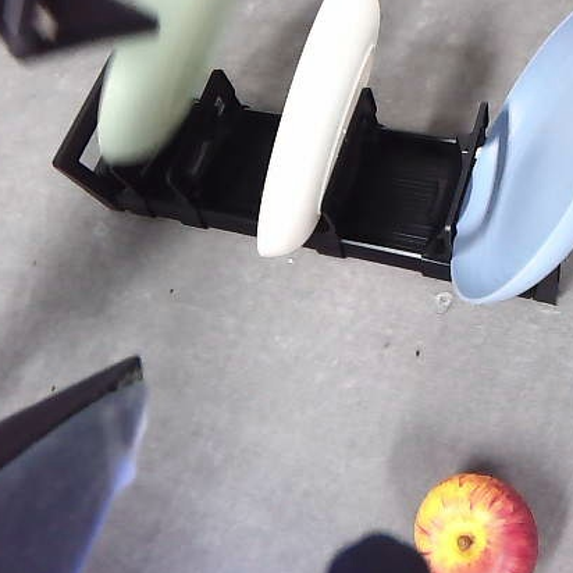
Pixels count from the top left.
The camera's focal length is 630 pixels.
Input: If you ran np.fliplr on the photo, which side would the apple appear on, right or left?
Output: left
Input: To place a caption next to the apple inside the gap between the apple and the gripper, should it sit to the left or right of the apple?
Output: left
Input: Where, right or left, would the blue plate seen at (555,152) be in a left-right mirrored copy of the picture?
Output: left
